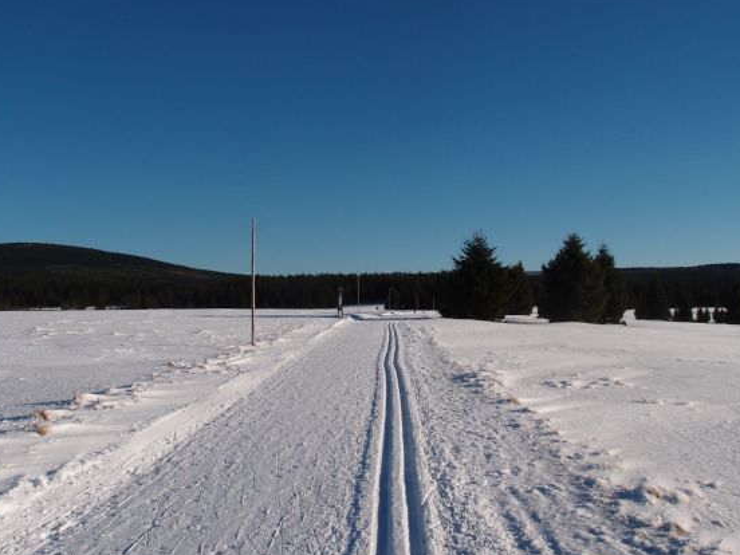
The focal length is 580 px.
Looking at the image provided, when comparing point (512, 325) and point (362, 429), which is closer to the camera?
point (362, 429)

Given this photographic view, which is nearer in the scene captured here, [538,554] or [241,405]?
[538,554]

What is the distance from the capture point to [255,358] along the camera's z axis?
1810cm

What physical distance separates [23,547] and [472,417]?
6126 mm

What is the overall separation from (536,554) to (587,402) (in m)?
7.04

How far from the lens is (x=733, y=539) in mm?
4321

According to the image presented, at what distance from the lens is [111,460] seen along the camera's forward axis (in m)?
6.91

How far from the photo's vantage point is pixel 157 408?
997cm

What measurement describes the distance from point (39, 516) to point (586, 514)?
471 cm

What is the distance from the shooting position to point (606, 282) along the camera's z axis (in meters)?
50.0

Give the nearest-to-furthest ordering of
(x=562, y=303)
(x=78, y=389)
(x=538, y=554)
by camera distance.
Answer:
(x=538, y=554)
(x=78, y=389)
(x=562, y=303)

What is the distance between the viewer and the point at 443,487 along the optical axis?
5546 mm

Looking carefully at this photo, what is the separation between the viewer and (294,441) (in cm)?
756

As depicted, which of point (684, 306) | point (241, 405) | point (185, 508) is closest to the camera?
point (185, 508)

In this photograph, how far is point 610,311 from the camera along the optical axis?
49.8m

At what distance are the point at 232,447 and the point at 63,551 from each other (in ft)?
9.87

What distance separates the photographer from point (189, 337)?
29.1 metres

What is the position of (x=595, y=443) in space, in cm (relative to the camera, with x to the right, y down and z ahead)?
(303, 222, 760)

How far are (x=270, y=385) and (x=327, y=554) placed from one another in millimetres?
8654

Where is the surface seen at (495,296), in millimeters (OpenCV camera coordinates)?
(9521, 1518, 43322)

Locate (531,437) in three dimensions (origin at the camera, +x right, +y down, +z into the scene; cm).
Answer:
(218, 216, 770)

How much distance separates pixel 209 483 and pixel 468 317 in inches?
1560

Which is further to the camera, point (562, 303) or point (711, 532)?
point (562, 303)
